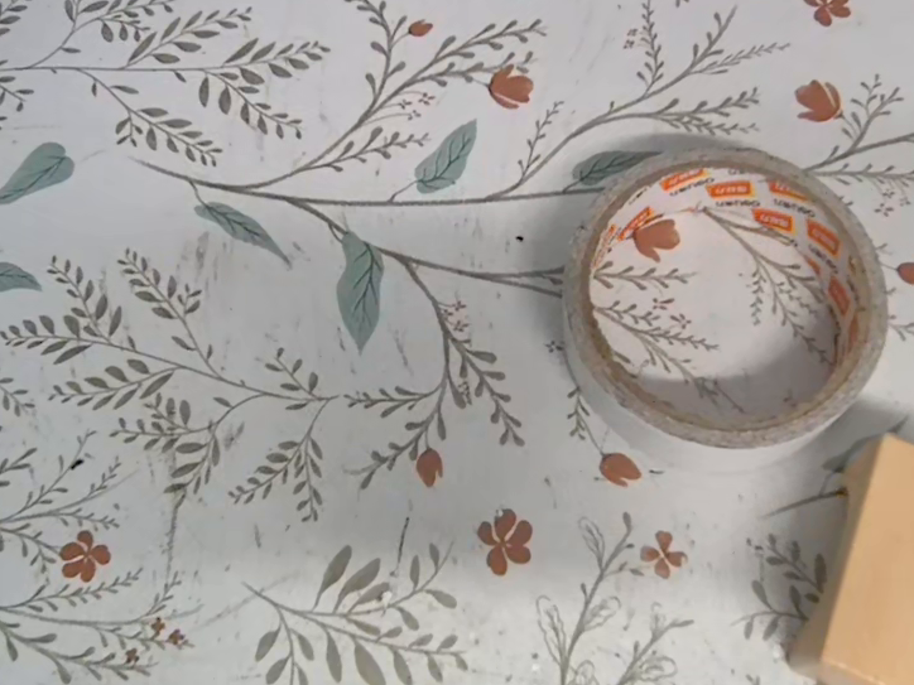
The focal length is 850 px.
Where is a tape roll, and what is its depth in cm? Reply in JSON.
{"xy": [724, 308], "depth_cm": 27.0}
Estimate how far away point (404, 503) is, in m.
0.26
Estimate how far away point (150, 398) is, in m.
0.28
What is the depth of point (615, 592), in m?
0.24
